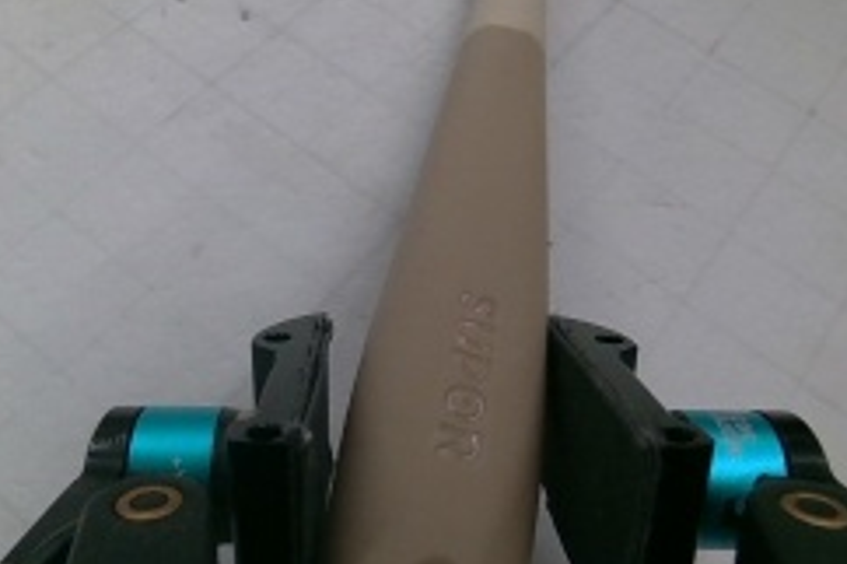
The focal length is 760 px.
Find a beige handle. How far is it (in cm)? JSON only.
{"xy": [439, 453], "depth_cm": 8.5}
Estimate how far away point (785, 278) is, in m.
0.141
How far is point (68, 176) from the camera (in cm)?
13.8
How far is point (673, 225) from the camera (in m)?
0.144
